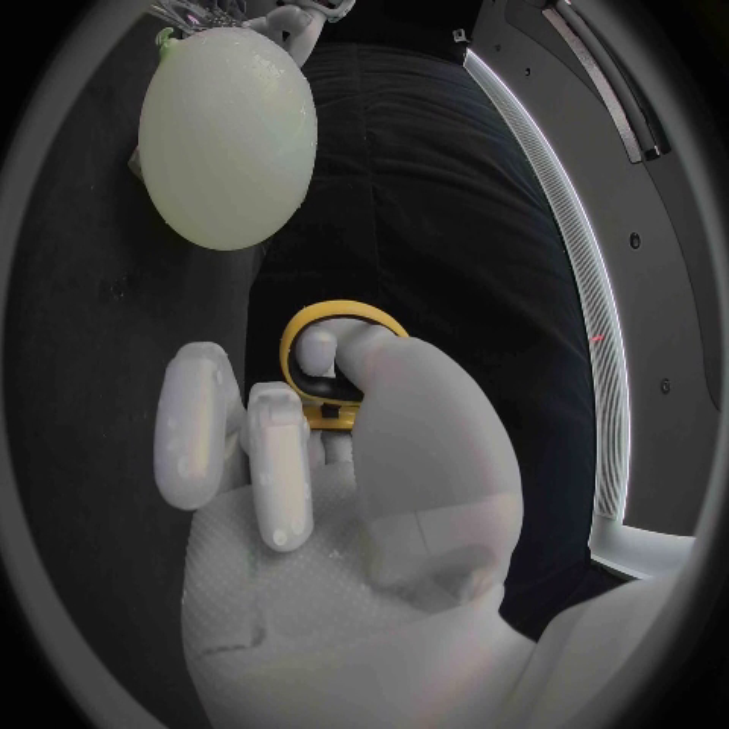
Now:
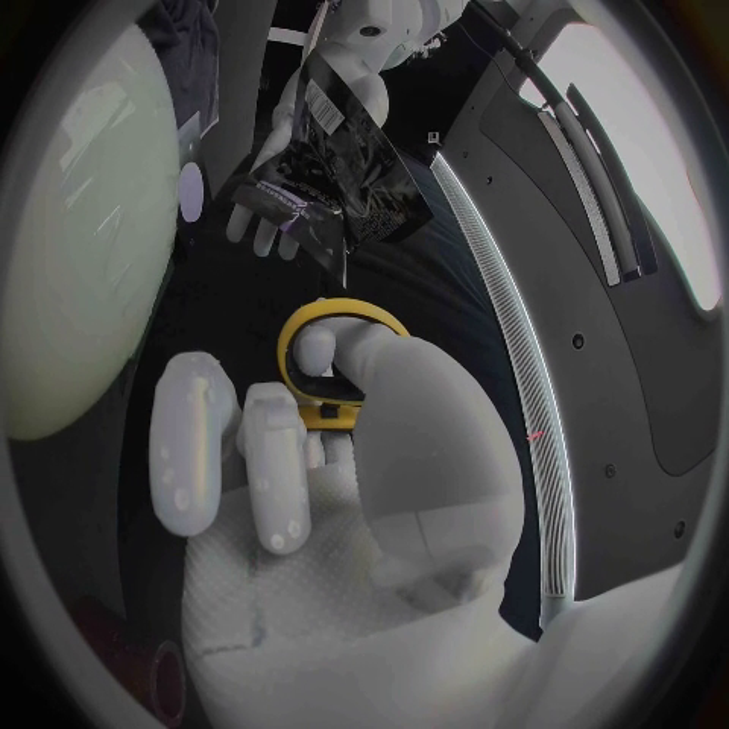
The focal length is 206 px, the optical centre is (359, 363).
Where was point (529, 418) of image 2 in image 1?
[589, 321]
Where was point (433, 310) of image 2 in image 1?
[484, 207]
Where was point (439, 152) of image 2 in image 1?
[469, 49]
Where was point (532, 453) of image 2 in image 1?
[592, 356]
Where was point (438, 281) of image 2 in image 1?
[486, 179]
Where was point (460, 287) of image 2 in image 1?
[511, 184]
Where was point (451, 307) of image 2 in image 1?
[503, 203]
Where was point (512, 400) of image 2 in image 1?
[572, 298]
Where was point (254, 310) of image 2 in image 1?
[320, 231]
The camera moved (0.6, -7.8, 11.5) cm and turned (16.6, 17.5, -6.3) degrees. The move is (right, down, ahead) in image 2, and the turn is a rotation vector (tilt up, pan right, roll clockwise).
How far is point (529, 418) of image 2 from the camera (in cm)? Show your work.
Match in image 1: (589, 321)
Lens distortion: too large to triangulate
Depth ≈ 108.3 cm
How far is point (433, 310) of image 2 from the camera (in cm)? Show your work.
Match in image 1: (484, 207)
Lens distortion: too large to triangulate
Depth ≈ 104.5 cm
